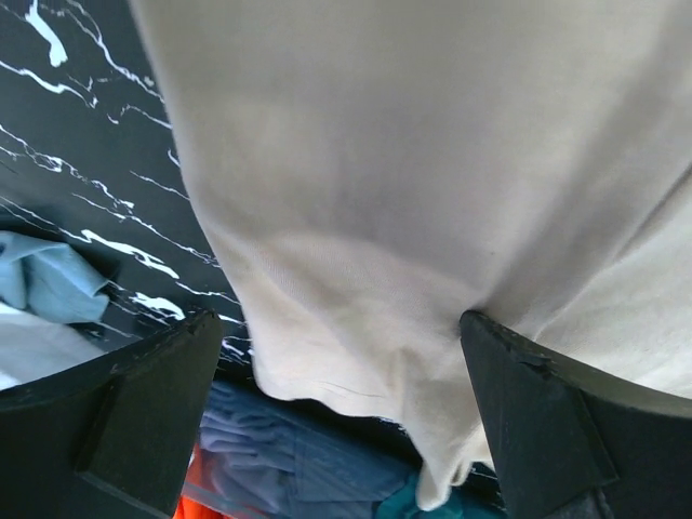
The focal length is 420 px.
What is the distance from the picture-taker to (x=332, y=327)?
0.17 metres

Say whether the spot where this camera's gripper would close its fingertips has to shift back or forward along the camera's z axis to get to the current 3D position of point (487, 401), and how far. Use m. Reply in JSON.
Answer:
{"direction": "back", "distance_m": 0.025}

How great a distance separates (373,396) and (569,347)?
96mm

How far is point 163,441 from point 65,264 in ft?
0.55

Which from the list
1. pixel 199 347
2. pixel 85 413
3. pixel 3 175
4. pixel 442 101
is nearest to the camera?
pixel 85 413

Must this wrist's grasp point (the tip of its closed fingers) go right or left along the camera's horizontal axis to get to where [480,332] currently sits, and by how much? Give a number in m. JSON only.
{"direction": "right", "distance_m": 0.043}

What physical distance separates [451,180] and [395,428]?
0.21m

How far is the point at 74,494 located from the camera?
0.232 feet

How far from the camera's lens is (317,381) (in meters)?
0.21

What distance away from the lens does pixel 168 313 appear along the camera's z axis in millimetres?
253

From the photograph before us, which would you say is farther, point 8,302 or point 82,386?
point 8,302

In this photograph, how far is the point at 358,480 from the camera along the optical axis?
0.28 metres

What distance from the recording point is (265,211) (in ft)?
0.46

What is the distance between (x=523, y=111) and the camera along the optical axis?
9.0 centimetres

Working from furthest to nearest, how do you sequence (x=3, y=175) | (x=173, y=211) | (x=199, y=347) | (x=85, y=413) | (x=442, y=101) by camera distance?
(x=3, y=175), (x=173, y=211), (x=199, y=347), (x=442, y=101), (x=85, y=413)

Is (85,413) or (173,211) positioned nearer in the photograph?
(85,413)

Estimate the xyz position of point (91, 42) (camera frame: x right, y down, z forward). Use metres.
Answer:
(-0.069, -0.060, 0.113)

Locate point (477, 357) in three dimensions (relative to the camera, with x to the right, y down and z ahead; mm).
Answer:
(41, 30, 134)

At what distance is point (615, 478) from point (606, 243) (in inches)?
2.31

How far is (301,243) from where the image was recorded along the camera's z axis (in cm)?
14.4

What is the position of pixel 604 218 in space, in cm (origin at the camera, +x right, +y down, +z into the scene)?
(6.2, -1.1, 10.0)

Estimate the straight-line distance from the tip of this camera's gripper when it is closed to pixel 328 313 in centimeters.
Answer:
1.5

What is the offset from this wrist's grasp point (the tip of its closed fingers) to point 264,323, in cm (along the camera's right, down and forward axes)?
(-3.4, 0.7, 3.2)

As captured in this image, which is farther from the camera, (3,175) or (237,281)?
(3,175)

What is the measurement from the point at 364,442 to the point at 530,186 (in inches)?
9.98

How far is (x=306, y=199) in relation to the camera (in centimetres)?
13.1

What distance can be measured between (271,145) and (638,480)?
0.11 m
